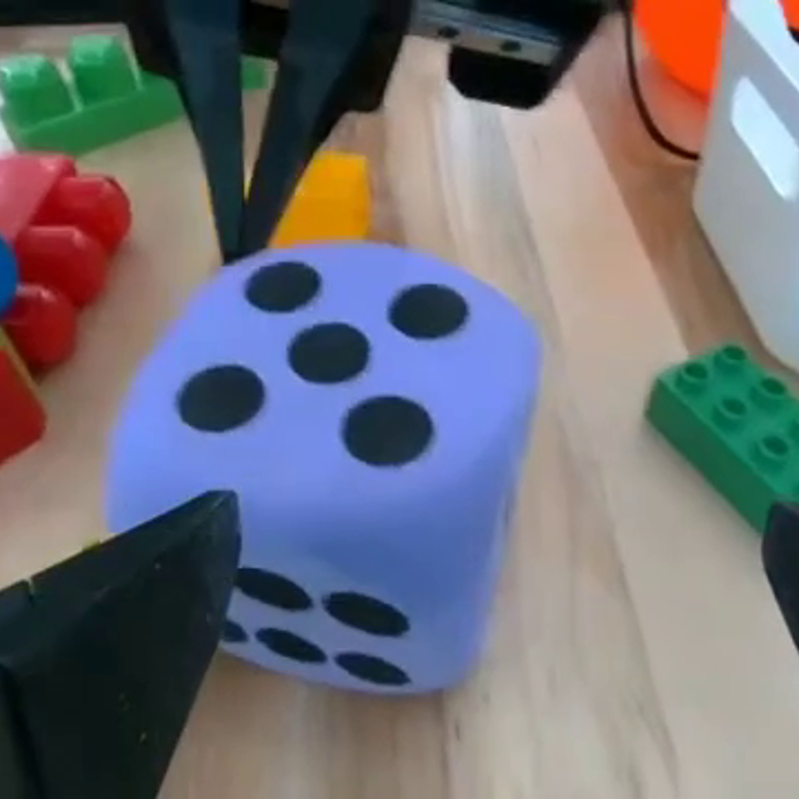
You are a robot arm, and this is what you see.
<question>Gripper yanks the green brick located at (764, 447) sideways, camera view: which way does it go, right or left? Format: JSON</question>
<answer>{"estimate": "left"}</answer>
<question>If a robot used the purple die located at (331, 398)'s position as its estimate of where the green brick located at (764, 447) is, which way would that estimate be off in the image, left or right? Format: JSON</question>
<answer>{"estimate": "left"}</answer>
